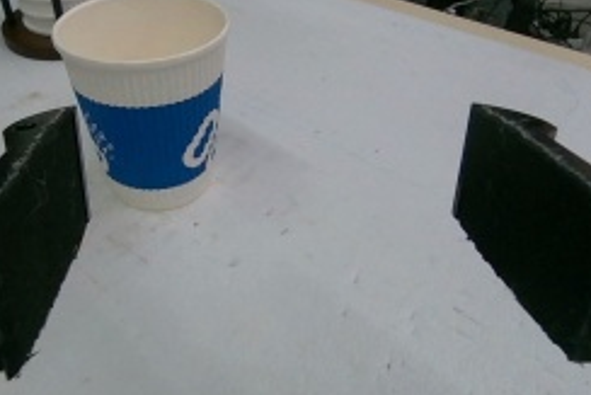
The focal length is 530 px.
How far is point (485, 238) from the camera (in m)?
0.100
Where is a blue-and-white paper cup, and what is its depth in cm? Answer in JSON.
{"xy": [139, 39], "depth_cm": 27.1}
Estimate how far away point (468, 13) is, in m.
1.674
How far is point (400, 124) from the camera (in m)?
0.330
